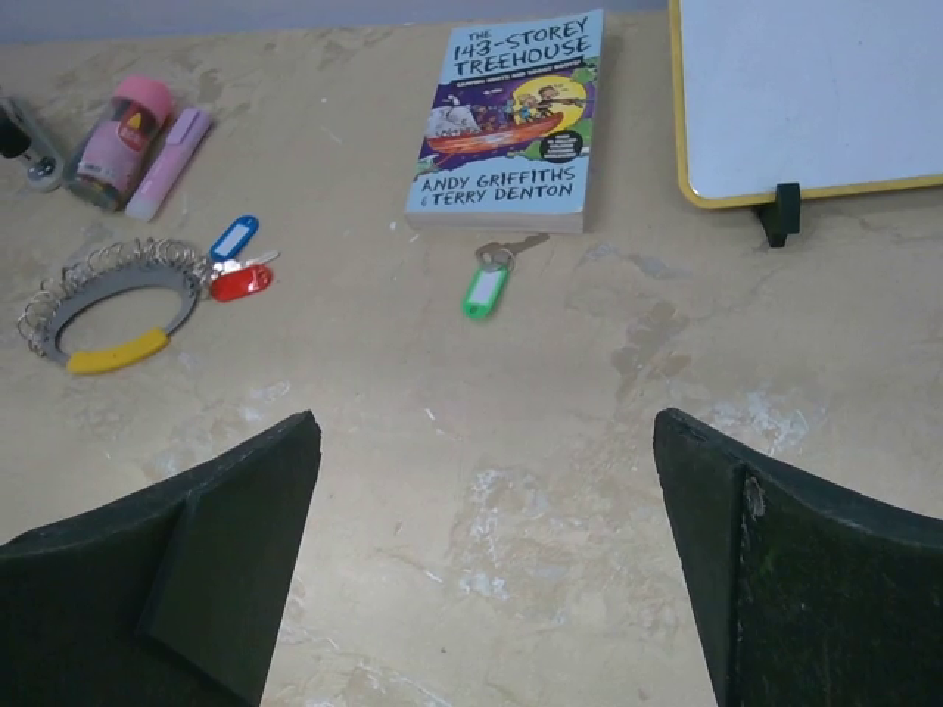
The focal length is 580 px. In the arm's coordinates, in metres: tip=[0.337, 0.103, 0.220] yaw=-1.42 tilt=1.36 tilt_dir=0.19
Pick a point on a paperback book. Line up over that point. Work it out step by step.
Paperback book: pixel (514, 117)
Going straight down, the gripper lands at: (543, 545)
Error right in the image ~ -0.004 m
Error up in the image ~ 0.309 m
Image right, in the arm's axes = (cos(yaw), sin(yaw)) = (cos(-1.42), sin(-1.42)) = (0.150, -0.989)
Image up, in the arm's axes = (-sin(yaw), cos(yaw)) = (0.989, 0.150)
Move = error right * image right + error up * image up = -0.004 * (0.150, -0.989) + 0.309 * (0.989, 0.150) = (0.305, 0.050) m
New position = tip + move = (0.337, 0.103) + (0.305, 0.050) = (0.642, 0.153) m
Distance to move = sqrt(0.305**2 + 0.050**2) = 0.309 m
Already lined up (within 0.02 m)? 0.309 >= 0.02, so no
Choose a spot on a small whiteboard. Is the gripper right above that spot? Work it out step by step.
Small whiteboard: pixel (811, 89)
Going straight down, the gripper lands at: (543, 545)
Error right in the image ~ 0.183 m
Error up in the image ~ 0.254 m
Image right, in the arm's axes = (cos(yaw), sin(yaw)) = (cos(-1.42), sin(-1.42)) = (0.150, -0.989)
Image up, in the arm's axes = (-sin(yaw), cos(yaw)) = (0.989, 0.150)
Move = error right * image right + error up * image up = 0.183 * (0.150, -0.989) + 0.254 * (0.989, 0.150) = (0.279, -0.143) m
New position = tip + move = (0.337, 0.103) + (0.279, -0.143) = (0.616, -0.040) m
Distance to move = sqrt(0.279**2 + (-0.143)**2) = 0.314 m
Lined up (within 0.02 m)? 0.314 >= 0.02, so no
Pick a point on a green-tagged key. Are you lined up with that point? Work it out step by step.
Green-tagged key: pixel (485, 287)
Going straight down, the gripper lands at: (543, 545)
Error right in the image ~ -0.032 m
Error up in the image ~ 0.172 m
Image right, in the arm's axes = (cos(yaw), sin(yaw)) = (cos(-1.42), sin(-1.42)) = (0.150, -0.989)
Image up, in the arm's axes = (-sin(yaw), cos(yaw)) = (0.989, 0.150)
Move = error right * image right + error up * image up = -0.032 * (0.150, -0.989) + 0.172 * (0.989, 0.150) = (0.165, 0.057) m
New position = tip + move = (0.337, 0.103) + (0.165, 0.057) = (0.502, 0.160) m
Distance to move = sqrt(0.165**2 + 0.057**2) = 0.175 m
Lined up (within 0.02 m)? 0.175 >= 0.02, so no
